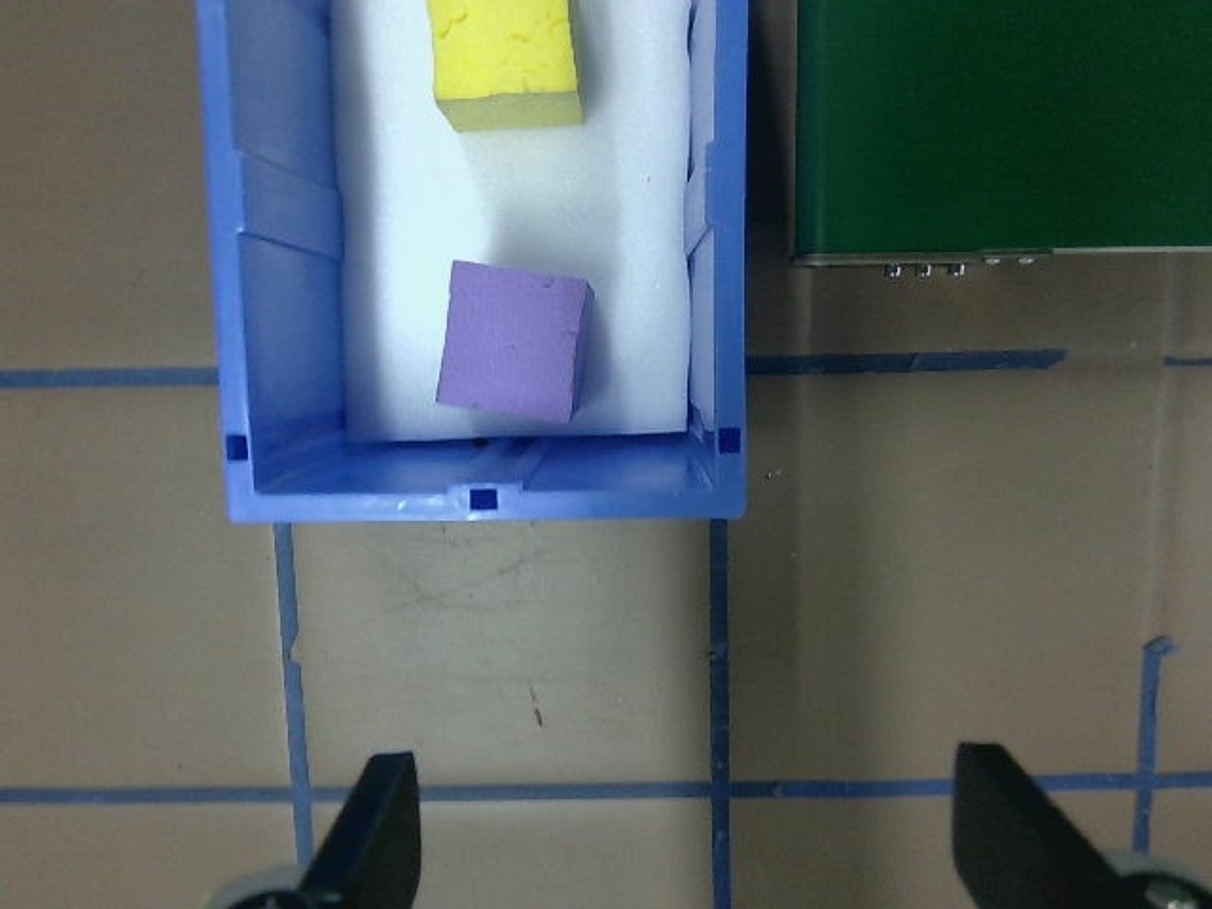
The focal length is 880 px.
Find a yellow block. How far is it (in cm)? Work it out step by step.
Location: (504, 61)
Opposite edges: (435, 67), (574, 58)
Apparent size = √((574 − 435)² + (67 − 58)²) = 139 px
Actual size ≈ 5.8 cm
Depth = focal length × actual size / apparent size = 880 × 5.8 / 139 = 36.7 cm
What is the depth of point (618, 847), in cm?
51.1
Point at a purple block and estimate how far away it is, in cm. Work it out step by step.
Location: (516, 341)
Opposite edges: (504, 415), (523, 269)
Apparent size = √((523 − 504)² + (415 − 269)²) = 147 px
Actual size ≈ 6.3 cm
Depth = focal length × actual size / apparent size = 880 × 6.3 / 147 = 37.7 cm
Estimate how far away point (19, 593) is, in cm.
50.0
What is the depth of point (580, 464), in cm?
39.5
